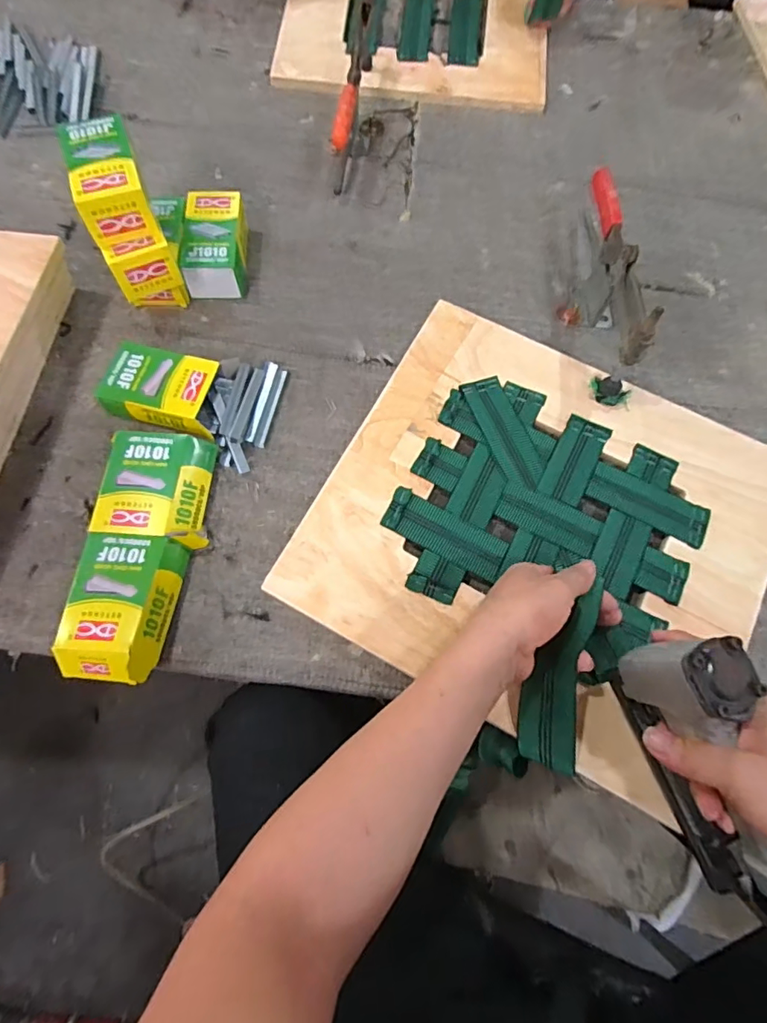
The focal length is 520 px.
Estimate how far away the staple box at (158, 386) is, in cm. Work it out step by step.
Opposite edges: (123, 345), (211, 439)
Real size ≈ 13.8 cm
Size in pixels = sqrt((211 - 123)^2 + (439 - 345)^2) = 129 px
Depth = focal length * real size / size in pixels = 520 * 13.8 / 129 = 55.6 cm
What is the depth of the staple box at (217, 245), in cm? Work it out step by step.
Opposite edges: (213, 190), (213, 299)
Real size ≈ 13.1 cm
Size in pixels = 299 - 190 = 109 px
Depth = focal length * real size / size in pixels = 520 * 13.1 / 109 = 62.5 cm
